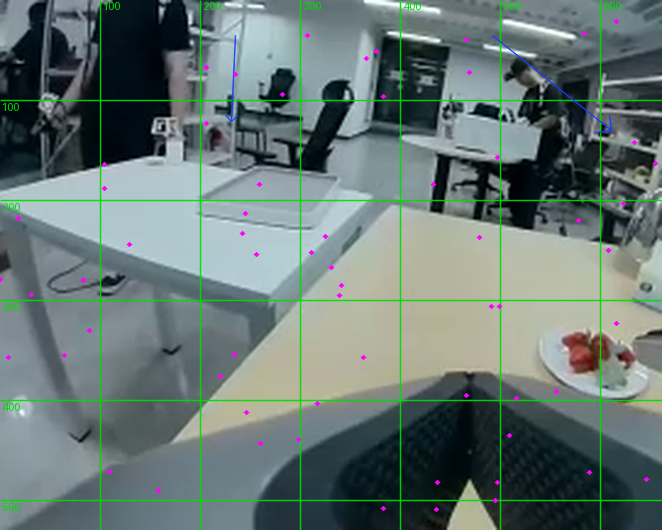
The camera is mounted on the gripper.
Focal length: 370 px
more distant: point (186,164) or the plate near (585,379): Point (186,164).
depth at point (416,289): 594 millimeters.
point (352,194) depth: 1064 millimeters.
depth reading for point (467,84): 4374 millimeters.
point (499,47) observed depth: 4057 millimeters.
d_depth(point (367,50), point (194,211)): 3853 millimeters.
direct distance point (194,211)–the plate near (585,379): 801 millimeters.
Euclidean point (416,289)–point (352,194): 536 millimeters.
